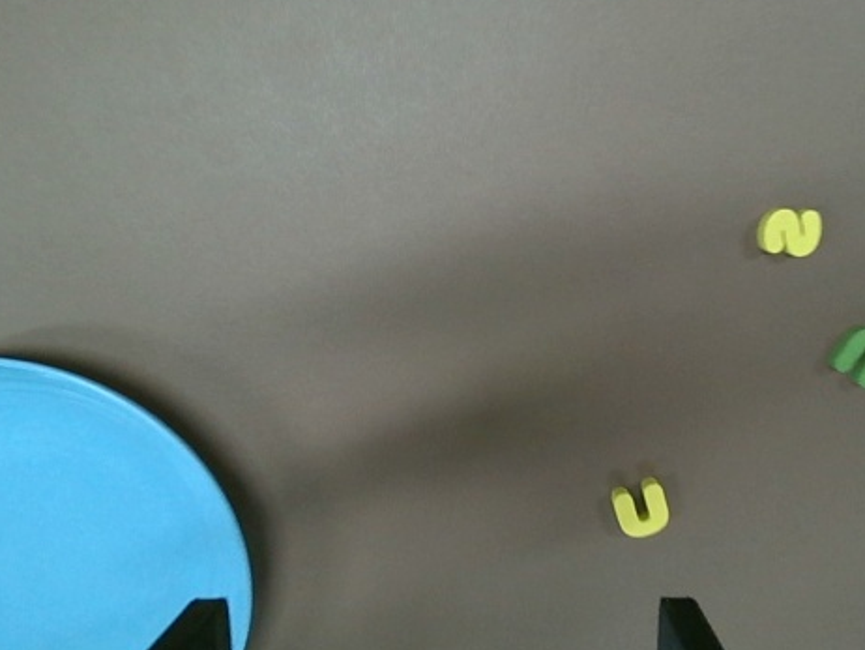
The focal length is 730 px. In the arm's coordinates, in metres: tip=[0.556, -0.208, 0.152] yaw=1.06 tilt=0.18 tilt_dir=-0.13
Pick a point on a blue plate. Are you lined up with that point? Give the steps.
Blue plate: pixel (57, 523)
Going straight down, the gripper lands at: (443, 391)
Offset right in the picture: about -0.167 m
Offset up in the picture: about -0.049 m
Picture right, in the arm's axes = (cos(yaw), sin(yaw)) = (cos(1.06), sin(1.06)) = (0.489, 0.872)
Picture up, in the arm's axes = (-sin(yaw), cos(yaw)) = (-0.872, 0.489)
Move = offset right * picture right + offset up * picture up = -0.167 * (0.489, 0.872) + (-0.049) * (-0.872, 0.489) = (-0.039, -0.170) m
Target = tip + move = (0.556, -0.208) + (-0.039, -0.170) = (0.517, -0.378) m
Length of the move = sqrt((-0.039)^2 + (-0.170)^2) = 0.174 m
Lined up (within 0.02 m)? 0.174 >= 0.02, so no
